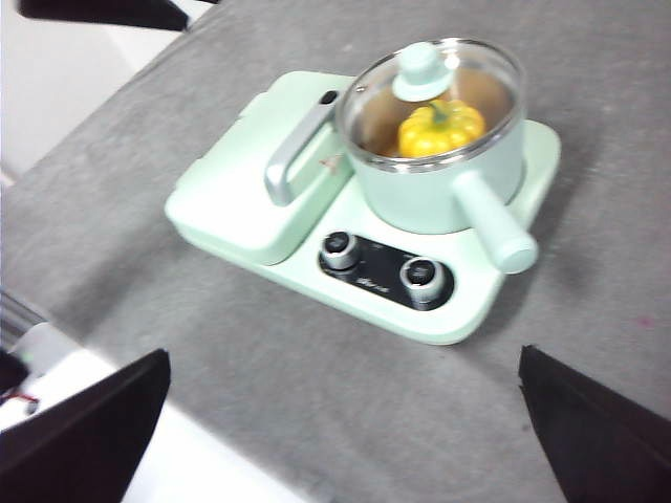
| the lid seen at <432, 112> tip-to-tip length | 0.154 meters. |
